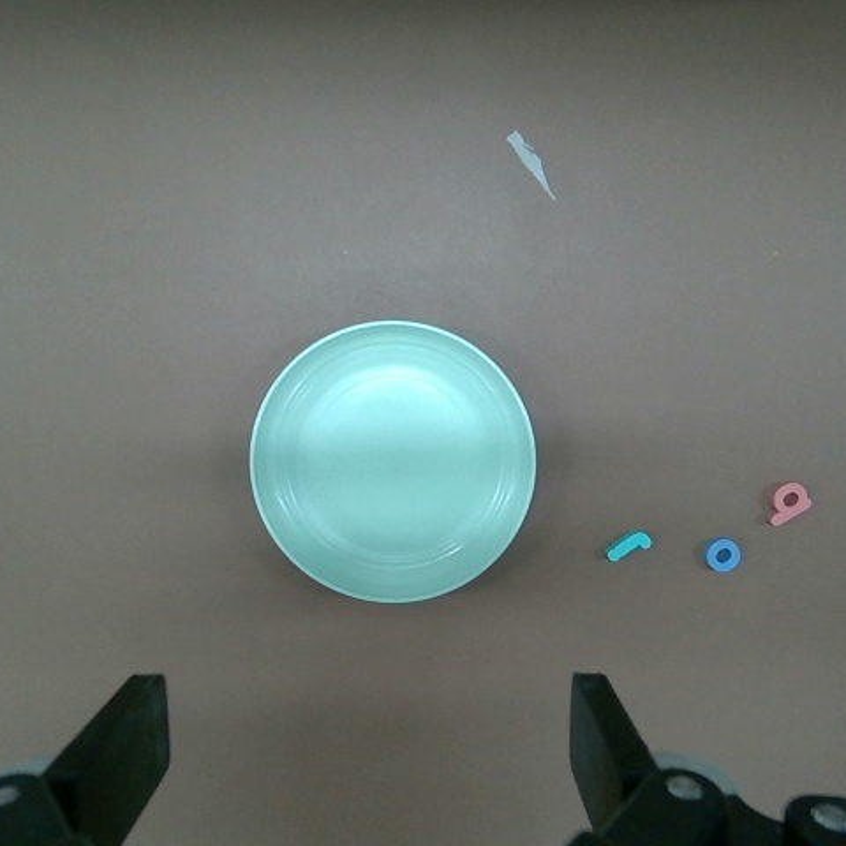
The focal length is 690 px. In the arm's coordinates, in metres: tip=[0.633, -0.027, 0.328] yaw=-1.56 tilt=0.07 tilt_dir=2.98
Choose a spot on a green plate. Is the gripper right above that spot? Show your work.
Green plate: pixel (393, 464)
Spot straight below the gripper: (405, 446)
Gap right in the picture ≈ -0.009 m
Gap up in the picture ≈ -0.013 m
Picture right, in the arm's axes = (cos(yaw), sin(yaw)) = (cos(-1.56), sin(-1.56)) = (0.011, -1.000)
Picture up, in the arm's axes = (-sin(yaw), cos(yaw)) = (1.000, 0.011)
Move = gap right · picture right + gap up · picture up = -0.009 · (0.011, -1.000) + (-0.013) · (1.000, 0.011) = (-0.013, 0.009) m
New position = tip + move = (0.633, -0.027) + (-0.013, 0.009) = (0.620, -0.018) m
Distance to move = √((-0.013)² + 0.009²) = 0.016 m
Lined up (within 0.02 m)? 0.016 < 0.02, so yes
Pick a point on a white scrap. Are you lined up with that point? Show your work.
White scrap: pixel (533, 163)
Spot straight below the gripper: (405, 446)
Gap right in the picture ≈ 0.092 m
Gap up in the picture ≈ 0.196 m
Picture right, in the arm's axes = (cos(yaw), sin(yaw)) = (cos(-1.56), sin(-1.56)) = (0.011, -1.000)
Picture up, in the arm's axes = (-sin(yaw), cos(yaw)) = (1.000, 0.011)
Move = gap right · picture right + gap up · picture up = 0.092 · (0.011, -1.000) + 0.196 · (1.000, 0.011) = (0.197, -0.090) m
New position = tip + move = (0.633, -0.027) + (0.197, -0.090) = (0.830, -0.117) m
Distance to move = √(0.197² + (-0.090)²) = 0.217 m
Lined up (within 0.02 m)? 0.217 ≥ 0.02, so no
